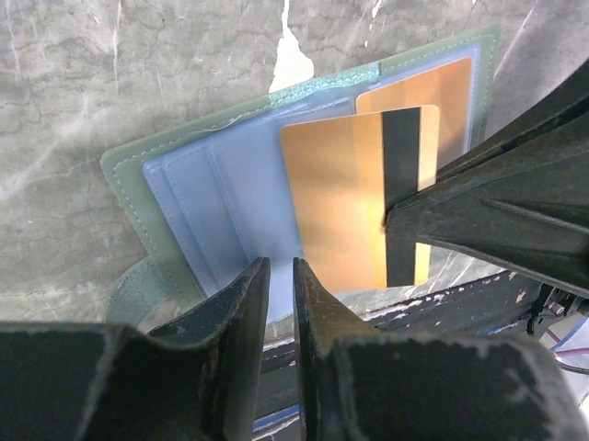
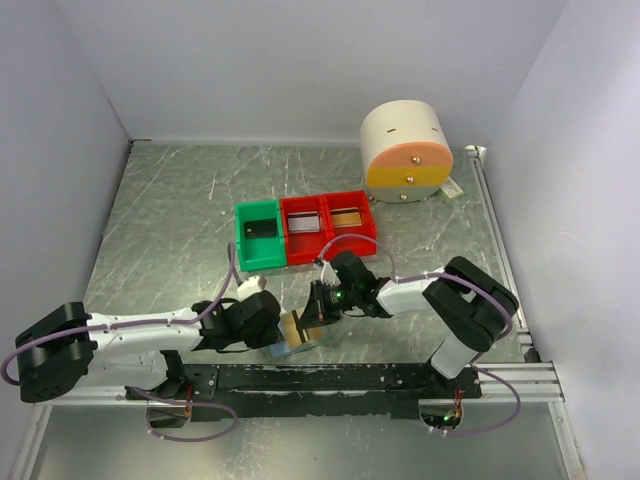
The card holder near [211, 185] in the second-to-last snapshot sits 12.8 centimetres from the camera.
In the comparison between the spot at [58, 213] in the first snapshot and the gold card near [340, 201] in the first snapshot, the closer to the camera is the spot at [58, 213] in the first snapshot.
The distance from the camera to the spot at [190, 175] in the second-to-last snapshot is 12.3 centimetres.
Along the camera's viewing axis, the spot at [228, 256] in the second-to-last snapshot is 14.5 centimetres out.
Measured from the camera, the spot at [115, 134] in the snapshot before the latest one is 10.9 centimetres away.
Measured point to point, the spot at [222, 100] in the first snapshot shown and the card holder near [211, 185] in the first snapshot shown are 2.9 centimetres apart.
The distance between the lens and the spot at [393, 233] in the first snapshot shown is 14.7 centimetres.
